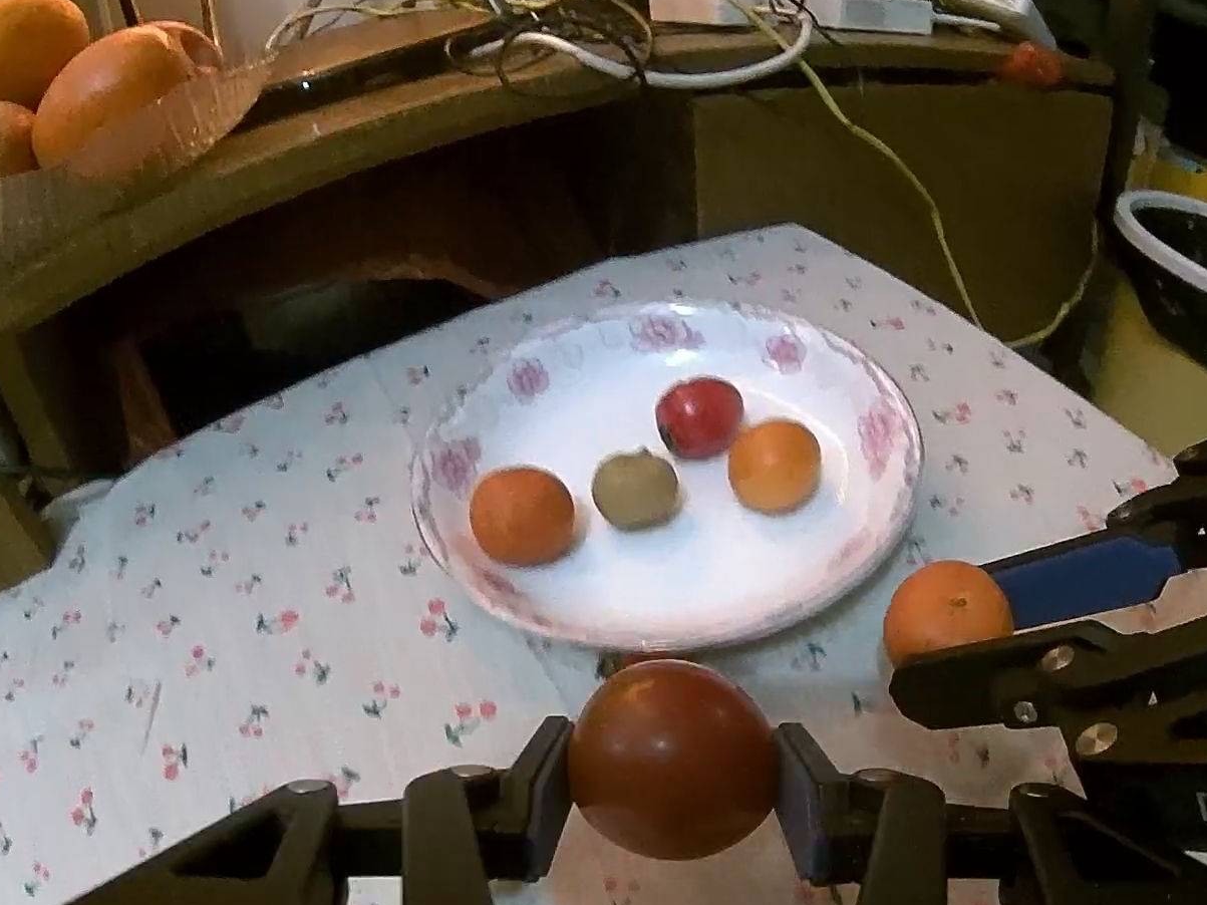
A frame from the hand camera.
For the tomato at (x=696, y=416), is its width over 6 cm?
Nope
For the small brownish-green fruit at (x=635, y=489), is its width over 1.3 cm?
Yep
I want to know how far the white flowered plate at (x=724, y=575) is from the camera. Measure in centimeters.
25.1 cm
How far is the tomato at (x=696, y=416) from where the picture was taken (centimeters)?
27.3 cm
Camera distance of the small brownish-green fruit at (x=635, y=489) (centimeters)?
25.2 cm
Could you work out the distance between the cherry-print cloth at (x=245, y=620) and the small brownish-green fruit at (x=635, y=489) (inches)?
6.2 in
